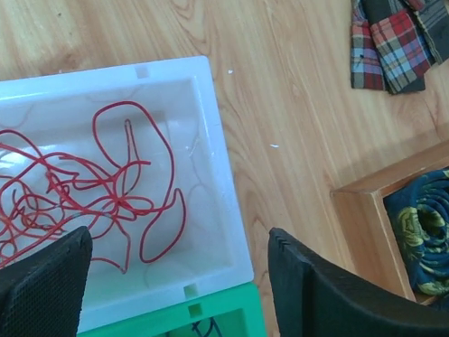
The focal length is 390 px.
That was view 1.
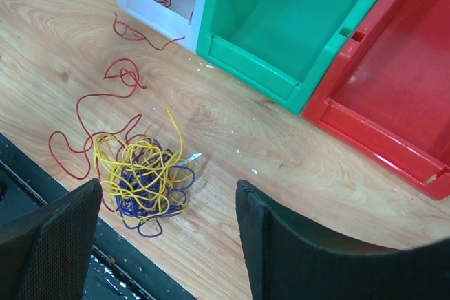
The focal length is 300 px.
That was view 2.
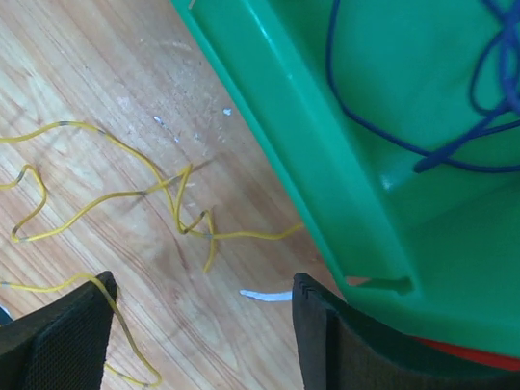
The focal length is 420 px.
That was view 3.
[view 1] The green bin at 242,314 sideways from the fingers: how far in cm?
3.0 cm right.

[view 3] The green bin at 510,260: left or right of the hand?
Right.

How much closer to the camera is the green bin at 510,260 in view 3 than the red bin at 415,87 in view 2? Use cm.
16.2 cm.

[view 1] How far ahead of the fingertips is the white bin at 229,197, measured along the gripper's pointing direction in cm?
Approx. 4.5 cm.

